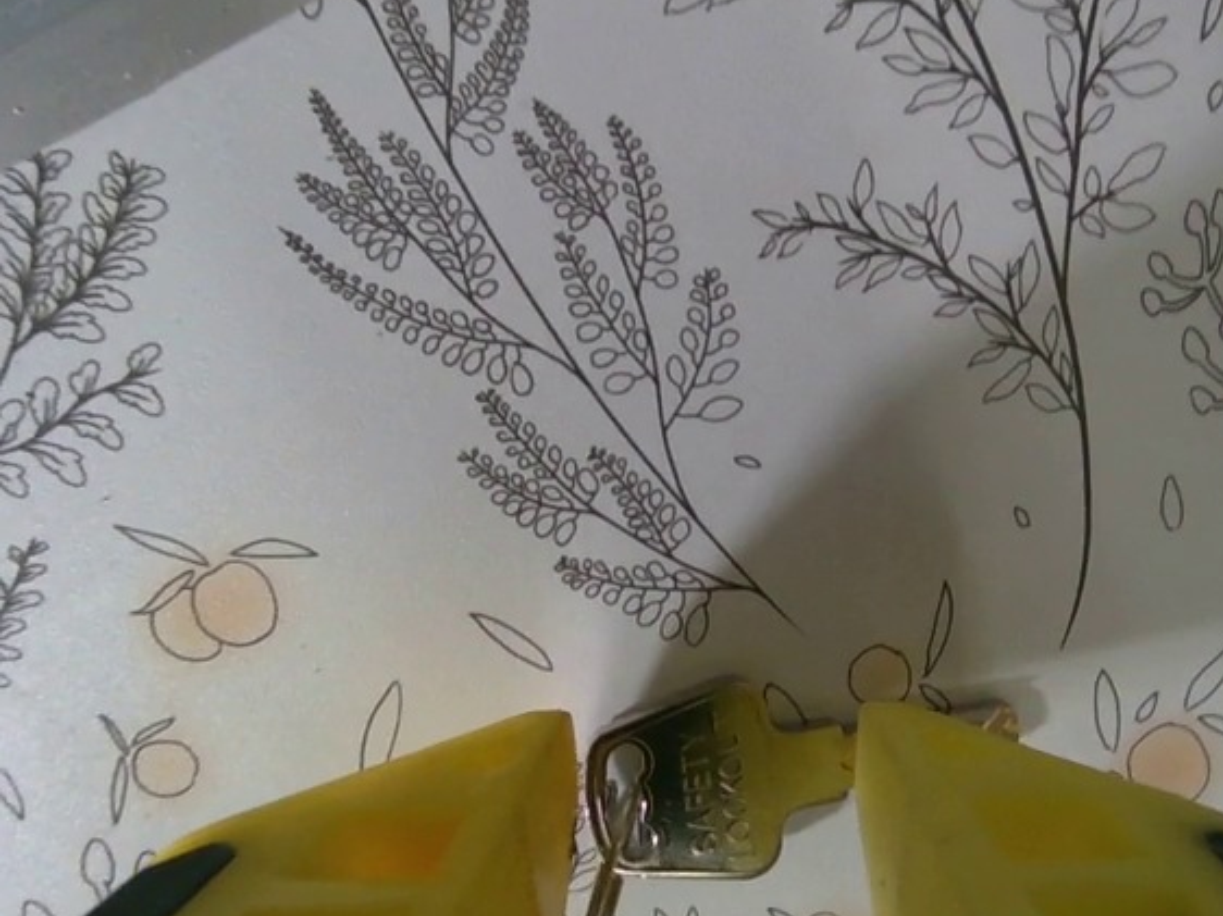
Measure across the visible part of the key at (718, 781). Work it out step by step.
Actual size ≈ 2.3 cm
Edges: (715, 875), (723, 681)
Apparent size = √((723 − 715)² + (875 − 681)²) = 194 px
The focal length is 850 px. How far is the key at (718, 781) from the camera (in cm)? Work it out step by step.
Depth = focal length × actual size / apparent size = 850 × 2.3 / 194 = 10.1 cm
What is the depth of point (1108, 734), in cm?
10.8
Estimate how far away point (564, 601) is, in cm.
9.6
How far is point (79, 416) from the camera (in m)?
0.086
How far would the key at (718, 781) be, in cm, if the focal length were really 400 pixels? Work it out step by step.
Depth = focal length × actual size / apparent size = 400 × 2.3 / 194 = 4.7 cm
